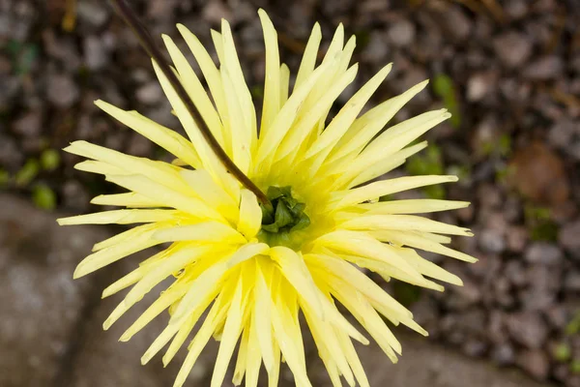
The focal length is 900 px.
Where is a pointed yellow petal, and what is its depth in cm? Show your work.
Position in the image: (404, 224)
Edges: (342, 223), (469, 230)
Apparent size = sqrt((469 - 342)^2 + (230 - 223)^2) = 127 px
Real size: about 3.8 cm
Distance = focal length * real size / apparent size = 900 * 3.8 / 127 = 26.9 cm
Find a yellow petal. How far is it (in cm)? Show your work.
Position in the image: (249, 215)
Edges: (247, 190), (249, 238)
Apparent size = sqrt((249 - 247)^2 + (238 - 190)^2) = 48 px
Real size: about 1.4 cm
Distance = focal length * real size / apparent size = 900 * 1.4 / 48 = 26.2 cm
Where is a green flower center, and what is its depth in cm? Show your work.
Position in the image: (282, 217)
Edges: (276, 245), (288, 186)
Apparent size = sqrt((288 - 276)^2 + (245 - 186)^2) = 60 px
Real size: about 1.9 cm
Distance = focal length * real size / apparent size = 900 * 1.9 / 60 = 28.5 cm
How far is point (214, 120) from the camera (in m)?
0.268
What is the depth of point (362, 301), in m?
0.268
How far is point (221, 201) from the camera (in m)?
0.260
